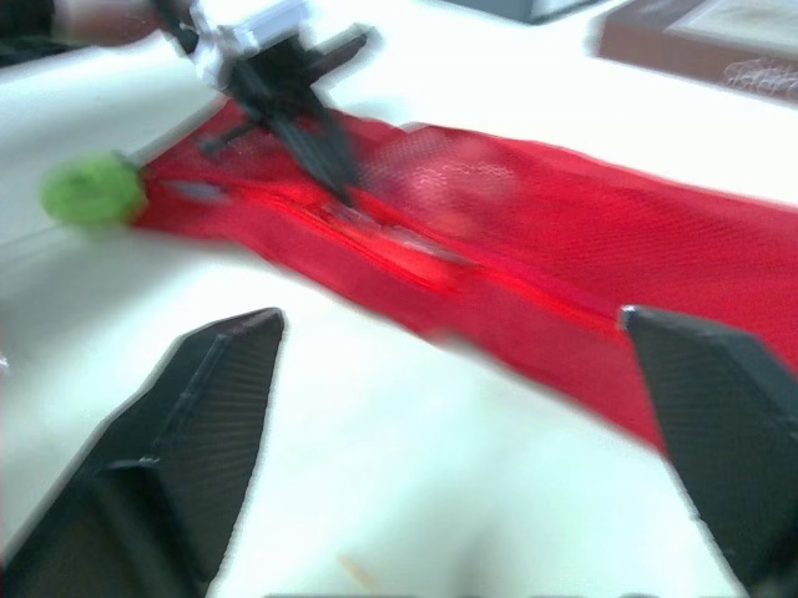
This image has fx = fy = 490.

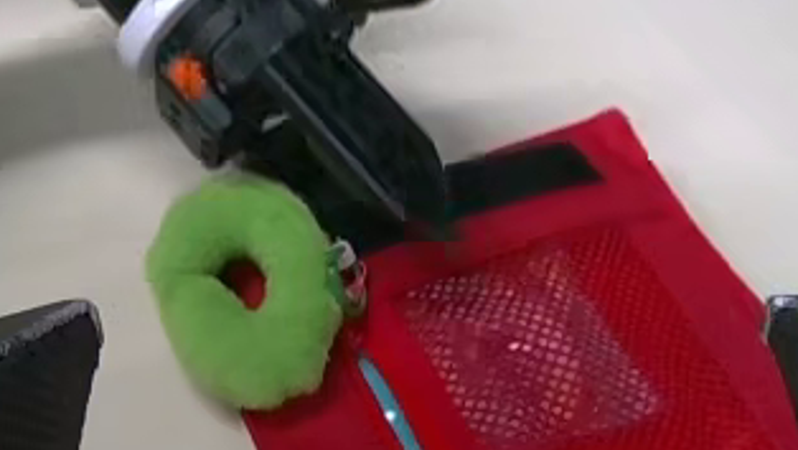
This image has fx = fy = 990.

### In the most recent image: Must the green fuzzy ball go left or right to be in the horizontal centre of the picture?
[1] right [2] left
1

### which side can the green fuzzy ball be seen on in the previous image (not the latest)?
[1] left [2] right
1

